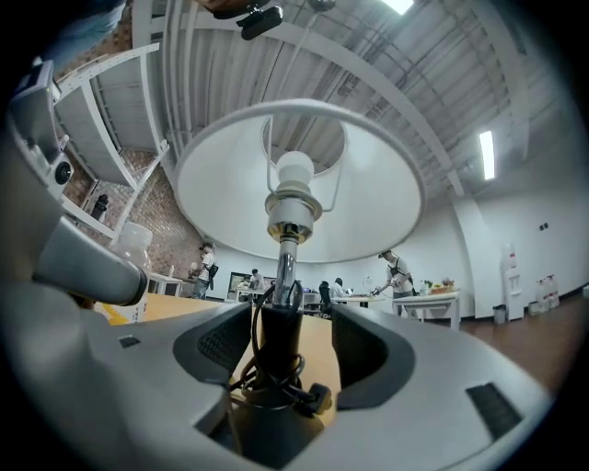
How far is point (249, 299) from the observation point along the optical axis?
4.035 metres

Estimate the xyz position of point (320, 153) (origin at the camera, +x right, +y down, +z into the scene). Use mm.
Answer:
(456, -1389, 2108)

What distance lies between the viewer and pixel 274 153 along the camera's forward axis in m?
1.979

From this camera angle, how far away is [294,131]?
1.779 metres

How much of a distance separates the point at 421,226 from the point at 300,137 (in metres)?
3.541

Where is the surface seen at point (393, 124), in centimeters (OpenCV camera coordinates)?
(141.5, -158.1, 140.2)

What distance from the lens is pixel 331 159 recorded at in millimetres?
2198

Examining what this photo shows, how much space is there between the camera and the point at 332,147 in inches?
77.85

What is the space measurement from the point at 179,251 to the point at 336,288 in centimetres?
416.3

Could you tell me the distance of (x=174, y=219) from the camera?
8.257ft

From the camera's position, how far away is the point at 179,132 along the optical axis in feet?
4.500

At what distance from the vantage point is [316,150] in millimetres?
2064

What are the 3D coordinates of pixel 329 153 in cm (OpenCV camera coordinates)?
(60.7, -138.2, 208.1)

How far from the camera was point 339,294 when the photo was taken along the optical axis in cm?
325.5
